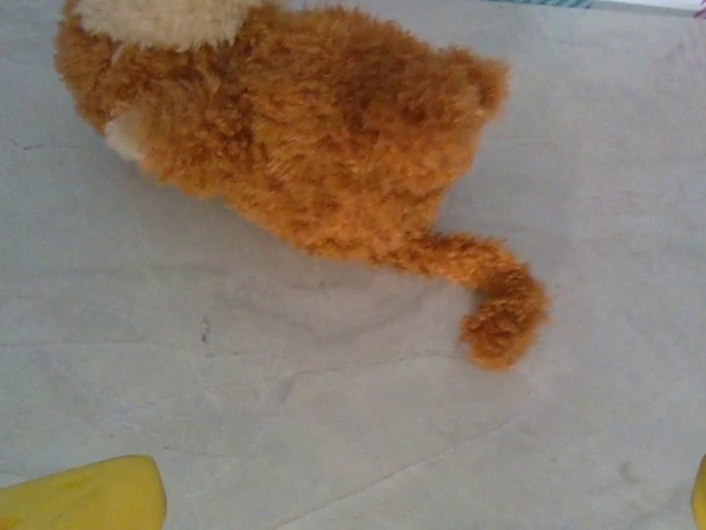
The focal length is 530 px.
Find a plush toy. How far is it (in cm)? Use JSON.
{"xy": [310, 134], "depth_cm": 18.1}
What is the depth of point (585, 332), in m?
0.243
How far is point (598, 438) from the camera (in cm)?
21.7
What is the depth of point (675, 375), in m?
0.238
